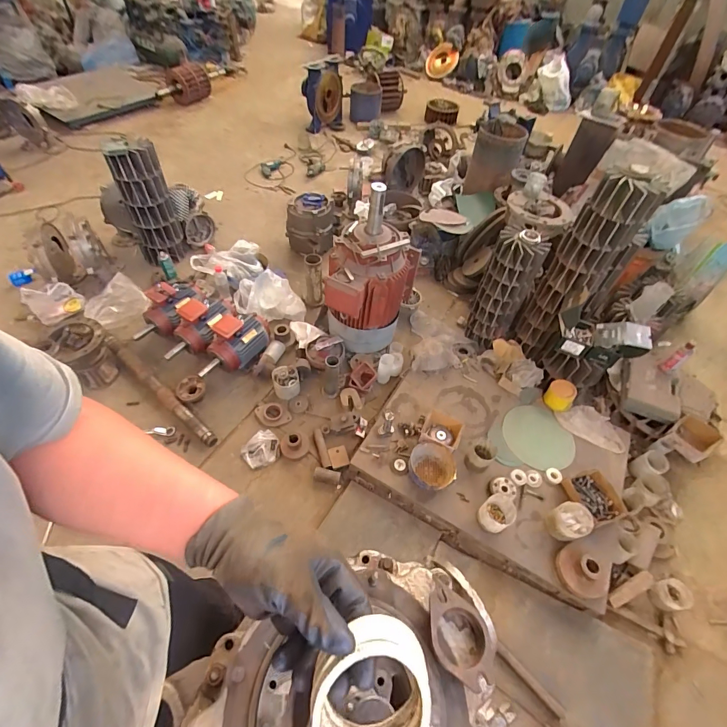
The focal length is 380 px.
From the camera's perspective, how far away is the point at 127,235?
2114 mm

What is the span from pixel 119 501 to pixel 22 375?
13.0 centimetres

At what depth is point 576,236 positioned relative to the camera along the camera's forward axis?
59.18 inches

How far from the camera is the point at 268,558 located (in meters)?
0.300

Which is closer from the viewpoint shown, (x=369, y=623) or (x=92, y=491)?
(x=369, y=623)

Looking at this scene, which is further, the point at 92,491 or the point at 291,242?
the point at 291,242

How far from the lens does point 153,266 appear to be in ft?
6.837

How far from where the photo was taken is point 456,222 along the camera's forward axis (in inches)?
88.60

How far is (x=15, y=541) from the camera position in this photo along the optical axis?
27.4 cm

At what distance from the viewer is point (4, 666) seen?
24.1cm

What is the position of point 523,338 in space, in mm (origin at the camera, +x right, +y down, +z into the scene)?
(800, -125, 1887)

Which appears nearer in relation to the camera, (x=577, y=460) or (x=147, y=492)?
(x=147, y=492)

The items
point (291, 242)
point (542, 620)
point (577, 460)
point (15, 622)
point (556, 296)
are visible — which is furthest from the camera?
point (291, 242)

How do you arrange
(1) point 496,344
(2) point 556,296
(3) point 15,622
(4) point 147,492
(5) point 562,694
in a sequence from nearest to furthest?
(3) point 15,622 < (4) point 147,492 < (5) point 562,694 < (2) point 556,296 < (1) point 496,344

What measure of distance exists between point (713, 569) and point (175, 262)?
2.710 metres

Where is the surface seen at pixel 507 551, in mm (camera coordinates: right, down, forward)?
(499, 648, 1306)

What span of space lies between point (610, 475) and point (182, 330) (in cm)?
186.4

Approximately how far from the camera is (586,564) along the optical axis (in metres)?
1.218

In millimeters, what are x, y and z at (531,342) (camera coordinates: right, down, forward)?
(834, -103, 1874)

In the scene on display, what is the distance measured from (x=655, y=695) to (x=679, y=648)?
0.163m

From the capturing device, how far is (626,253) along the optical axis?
1.616 metres

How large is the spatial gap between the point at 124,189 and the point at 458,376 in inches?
70.89

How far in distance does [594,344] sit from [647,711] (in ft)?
3.962
